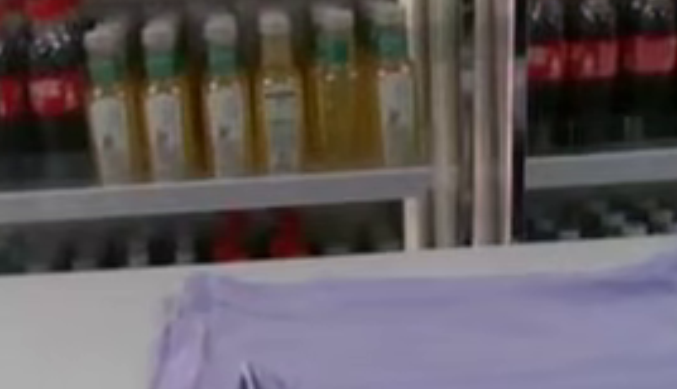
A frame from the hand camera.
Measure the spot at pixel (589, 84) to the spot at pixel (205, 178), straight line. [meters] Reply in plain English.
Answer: 0.507 m
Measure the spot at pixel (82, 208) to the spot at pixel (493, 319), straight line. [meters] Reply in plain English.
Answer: 0.715 m
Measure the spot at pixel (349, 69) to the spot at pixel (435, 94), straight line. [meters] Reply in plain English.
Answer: 0.113 m
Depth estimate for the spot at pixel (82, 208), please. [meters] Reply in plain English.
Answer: Estimated at 1.029 m.
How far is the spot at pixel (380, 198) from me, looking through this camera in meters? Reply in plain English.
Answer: Somewhere near 1.056 m.
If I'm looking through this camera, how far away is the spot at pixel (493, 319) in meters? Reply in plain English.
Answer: It's roughly 0.444 m from the lens.
